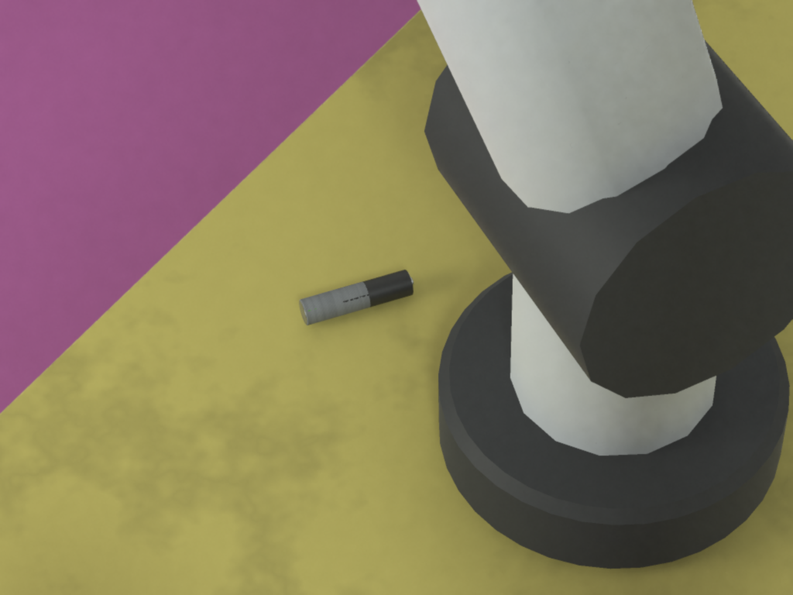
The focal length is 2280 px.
Depth check: which is nearer the camera, pixel (613, 492) or pixel (207, 118)? Format: JSON Answer: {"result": "pixel (613, 492)"}
The battery at pixel (356, 297) is how far from the camera? Measure in cm. Format: JSON Answer: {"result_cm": 88.1}
If I drew a straight line from pixel (353, 340) to the battery at pixel (356, 297), how long would it be? Measure in cm. Format: JSON Answer: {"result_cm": 1.7}
what depth is pixel (47, 501) at
Measure in cm. Format: JSON Answer: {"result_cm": 83.3}
